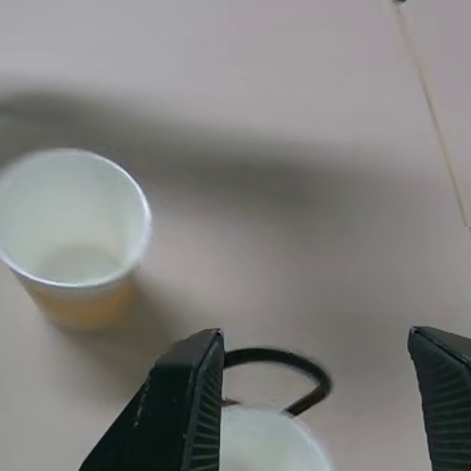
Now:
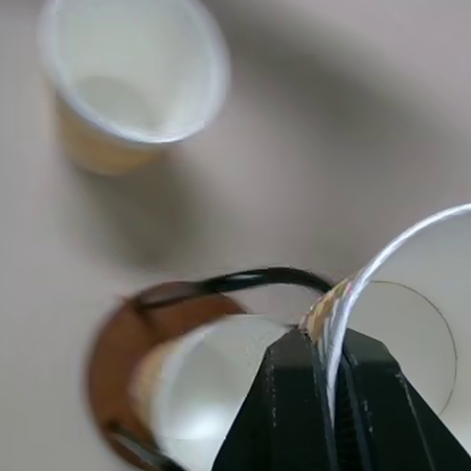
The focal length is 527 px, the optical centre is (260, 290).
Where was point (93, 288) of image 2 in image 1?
hidden
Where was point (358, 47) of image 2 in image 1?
[290, 136]
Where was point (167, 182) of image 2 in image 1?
[150, 315]
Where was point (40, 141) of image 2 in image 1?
[26, 321]
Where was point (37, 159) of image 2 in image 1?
[28, 337]
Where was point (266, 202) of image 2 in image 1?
[248, 300]
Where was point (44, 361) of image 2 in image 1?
out of view
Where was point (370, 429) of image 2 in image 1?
on the gripper
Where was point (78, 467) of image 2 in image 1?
out of view
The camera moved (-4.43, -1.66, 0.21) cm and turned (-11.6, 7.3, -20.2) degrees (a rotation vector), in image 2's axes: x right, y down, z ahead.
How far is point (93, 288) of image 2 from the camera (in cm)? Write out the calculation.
Same point in image 1: hidden, so can't triangulate
Depth ≈ 28.4 cm
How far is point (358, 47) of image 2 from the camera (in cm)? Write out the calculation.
Same point in image 1: (290, 136)
Lens distortion: small
Corrected for the turn = (290, 136) rotated by (11.6, -7.3, 20.2) degrees = (299, 25)
Shift in x = 299 − 358 = -59 px
Pixels from centre = 299 − 260 = 39 px
Depth = (focal length × move right − pixels from centre × move ahead) / shift = (527 × (-4.43) − 39 × 0.21) / (-59) = (-2334.61 − 8.19) / (-59) = -2342.8 / (-59) = 39.7 cm
